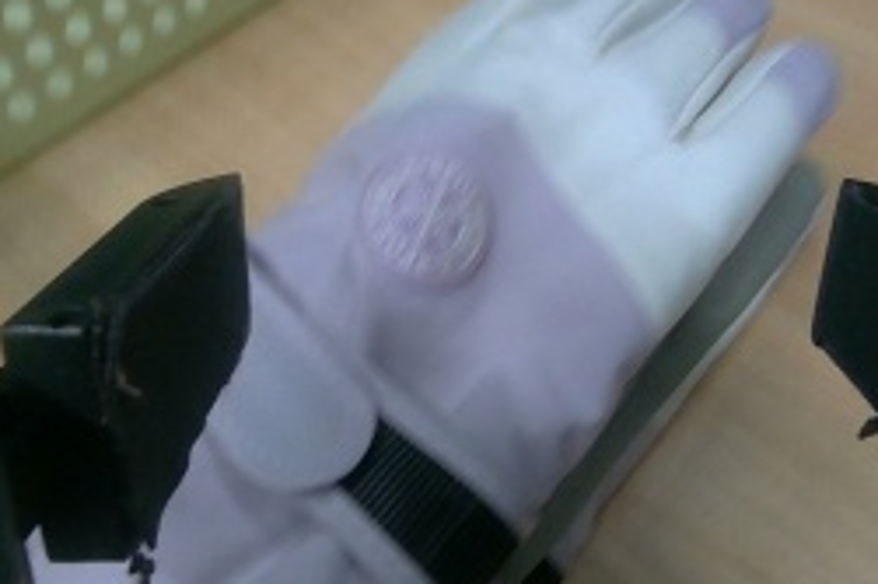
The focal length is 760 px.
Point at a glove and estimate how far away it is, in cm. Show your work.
Location: (515, 218)
Opposite edges: (304, 189), (617, 401)
Size in pixels = √((617 - 304)² + (401 - 189)²) = 378 px
Actual size ≈ 8.3 cm
Distance = focal length · actual size / size in pixels = 760 · 8.3 / 378 = 16.7 cm
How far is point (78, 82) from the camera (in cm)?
27.5
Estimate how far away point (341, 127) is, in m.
0.280
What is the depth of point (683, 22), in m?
0.199
